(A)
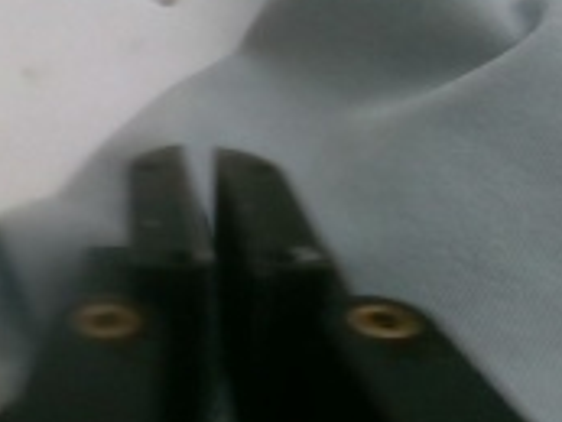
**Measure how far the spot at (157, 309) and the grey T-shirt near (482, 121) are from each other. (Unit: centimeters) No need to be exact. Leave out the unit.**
6

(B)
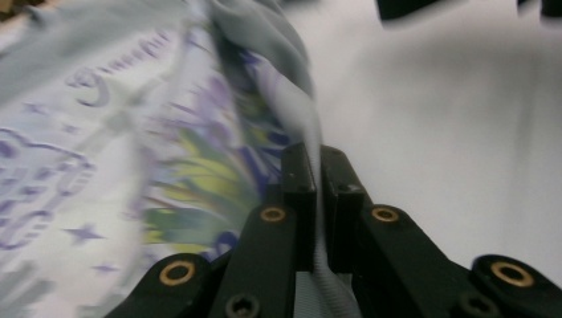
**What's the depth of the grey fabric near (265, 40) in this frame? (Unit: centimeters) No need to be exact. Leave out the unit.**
17

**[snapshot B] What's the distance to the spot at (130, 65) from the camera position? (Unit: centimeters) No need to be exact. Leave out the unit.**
22

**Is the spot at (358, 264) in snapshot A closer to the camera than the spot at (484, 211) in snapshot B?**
yes

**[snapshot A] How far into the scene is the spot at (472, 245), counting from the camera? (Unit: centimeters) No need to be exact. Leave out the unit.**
10

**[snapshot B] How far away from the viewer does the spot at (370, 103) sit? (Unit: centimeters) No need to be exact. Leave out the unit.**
18

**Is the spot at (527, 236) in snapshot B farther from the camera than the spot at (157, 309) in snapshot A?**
yes

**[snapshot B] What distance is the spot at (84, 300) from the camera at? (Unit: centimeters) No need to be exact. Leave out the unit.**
11

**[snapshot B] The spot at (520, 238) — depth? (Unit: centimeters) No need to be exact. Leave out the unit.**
12

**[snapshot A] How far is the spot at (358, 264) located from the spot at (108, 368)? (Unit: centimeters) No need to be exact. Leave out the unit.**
5

